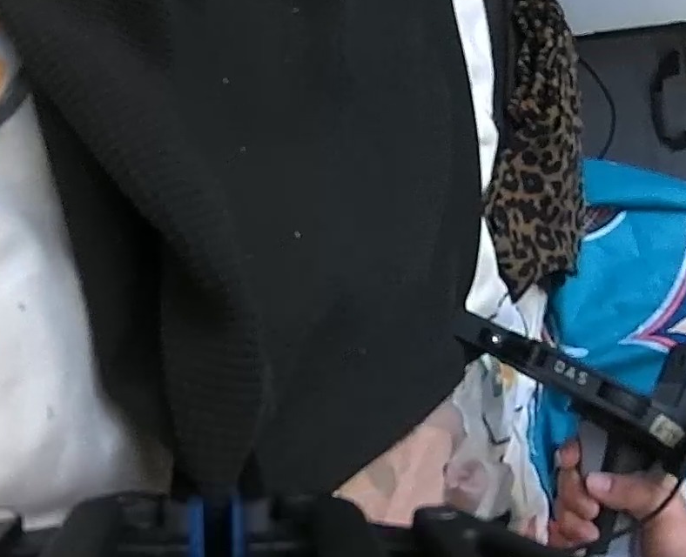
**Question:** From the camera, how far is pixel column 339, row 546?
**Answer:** The depth is 8.4 cm.

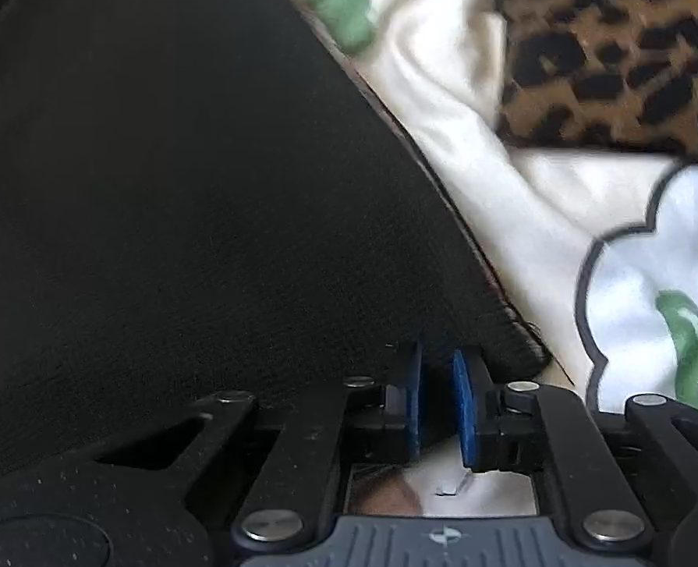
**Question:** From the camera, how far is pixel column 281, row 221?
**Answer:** The depth is 18.5 cm.

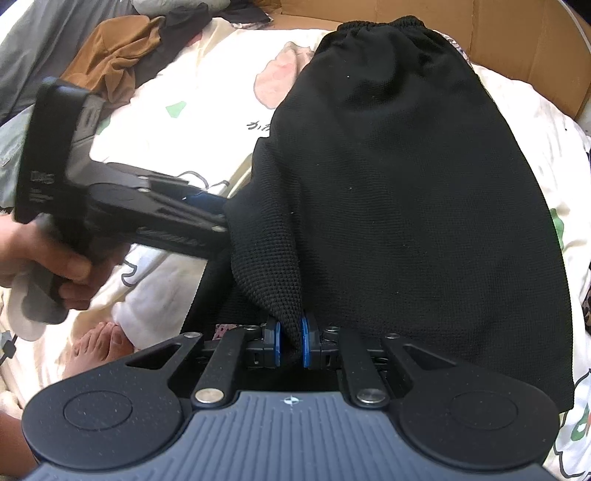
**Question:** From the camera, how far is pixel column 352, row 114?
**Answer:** The depth is 27.7 cm.

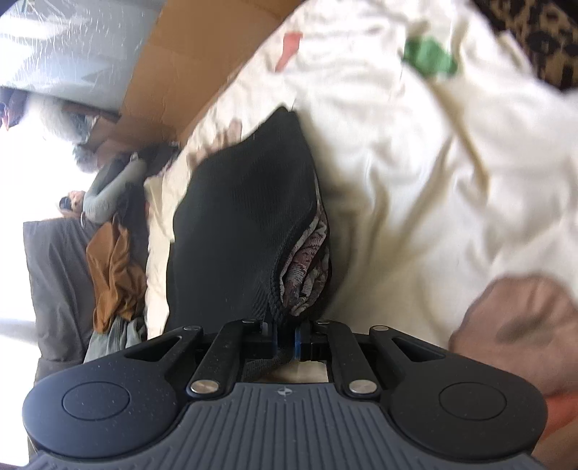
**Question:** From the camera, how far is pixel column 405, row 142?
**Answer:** The depth is 16.0 cm.

